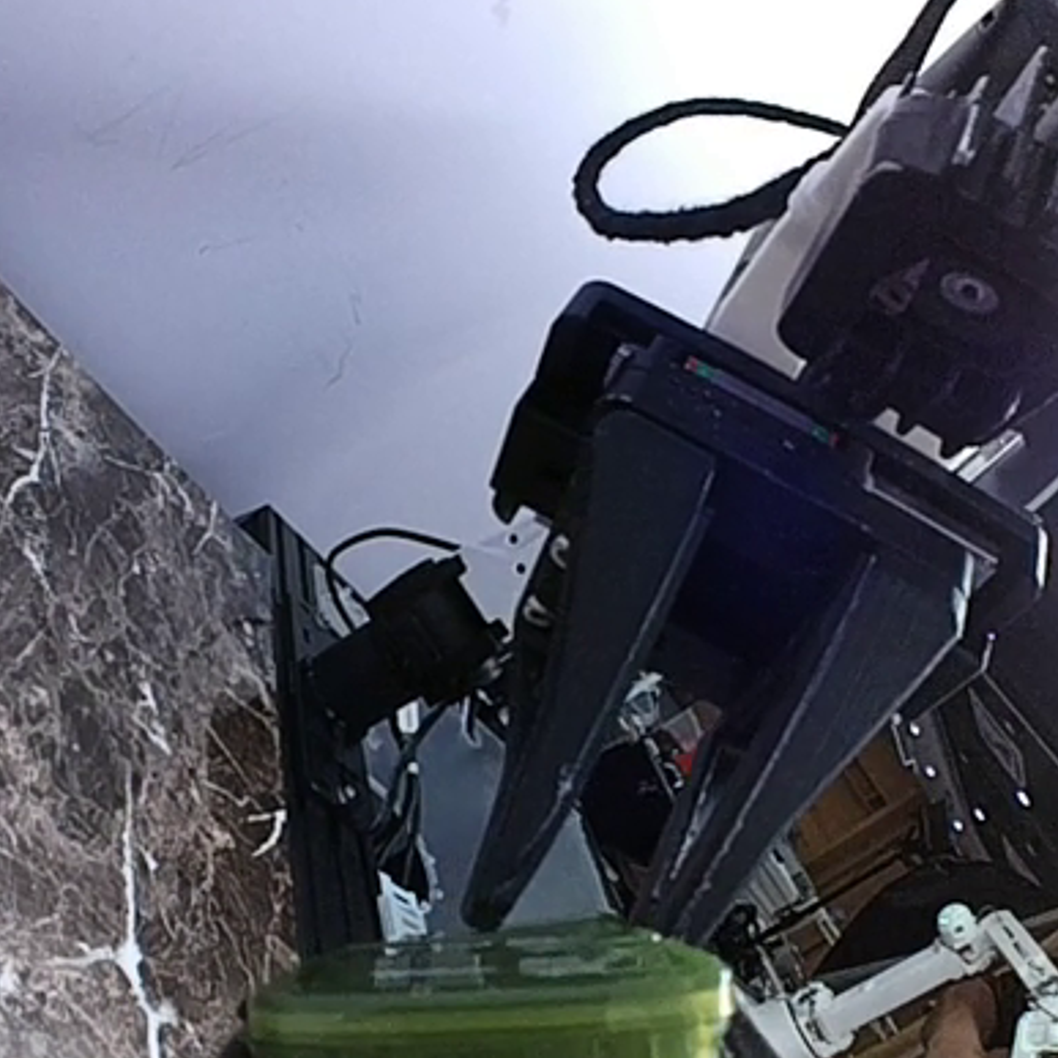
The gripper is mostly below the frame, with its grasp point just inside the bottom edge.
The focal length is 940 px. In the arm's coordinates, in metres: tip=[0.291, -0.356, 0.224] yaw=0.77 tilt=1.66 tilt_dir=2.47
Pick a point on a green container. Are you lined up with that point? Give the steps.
Green container: at (529, 1056)
Where the gripper would land if it went straight down: (493, 1031)
Offset right in the picture ≈ -0.015 m, ignoring height (the point only appears right of the landing spot because of the viewpoint)
Offset up in the picture ≈ -0.023 m
Picture right, in the arm's axes = (cos(yaw), sin(yaw)) = (cos(0.77), sin(0.77)) = (0.718, 0.696)
Picture up, in the arm's axes = (-sin(yaw), cos(yaw)) = (-0.696, 0.718)
Move = offset right × picture right + offset up × picture up = -0.015 × (0.718, 0.696) + (-0.023) × (-0.696, 0.718) = (0.005, -0.027) m
New position = tip + move = (0.291, -0.356) + (0.005, -0.027) = (0.296, -0.383) m
Length of the move = √(0.005² + (-0.027)²) = 0.027 m
Lined up (within 0.02 m)? 0.027 ≥ 0.02, so no
